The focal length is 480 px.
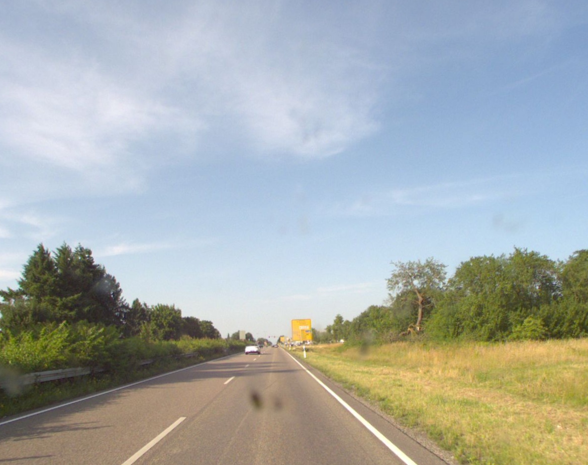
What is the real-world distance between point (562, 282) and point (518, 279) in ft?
33.1

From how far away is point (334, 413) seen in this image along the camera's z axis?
373 inches

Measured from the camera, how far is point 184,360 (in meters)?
31.5

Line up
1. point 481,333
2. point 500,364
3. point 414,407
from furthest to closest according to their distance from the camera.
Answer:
point 481,333
point 500,364
point 414,407

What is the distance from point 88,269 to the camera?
7147 cm

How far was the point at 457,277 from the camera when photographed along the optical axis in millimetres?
47895

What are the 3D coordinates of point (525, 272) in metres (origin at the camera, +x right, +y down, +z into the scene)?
(19.06, 3.42, 41.32)

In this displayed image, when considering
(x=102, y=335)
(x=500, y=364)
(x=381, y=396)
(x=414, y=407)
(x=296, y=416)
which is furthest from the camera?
(x=500, y=364)

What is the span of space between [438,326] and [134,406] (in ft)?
126

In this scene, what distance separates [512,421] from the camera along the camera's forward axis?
27.3ft

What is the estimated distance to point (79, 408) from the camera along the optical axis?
10849mm

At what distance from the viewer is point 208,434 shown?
24.4 feet

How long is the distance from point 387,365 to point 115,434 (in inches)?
872

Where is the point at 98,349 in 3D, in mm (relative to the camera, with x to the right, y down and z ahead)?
(-7305, 4223, 17097)

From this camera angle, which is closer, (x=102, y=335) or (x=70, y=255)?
(x=102, y=335)

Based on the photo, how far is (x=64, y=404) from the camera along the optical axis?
11678 millimetres

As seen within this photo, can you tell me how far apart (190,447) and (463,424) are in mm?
4663

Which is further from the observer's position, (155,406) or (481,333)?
(481,333)

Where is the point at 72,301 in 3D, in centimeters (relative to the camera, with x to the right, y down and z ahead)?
(-2702, 824, 5702)

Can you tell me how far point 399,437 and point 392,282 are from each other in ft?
181

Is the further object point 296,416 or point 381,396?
point 381,396

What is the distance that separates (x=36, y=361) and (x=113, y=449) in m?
7.64

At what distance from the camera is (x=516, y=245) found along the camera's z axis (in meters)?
43.7
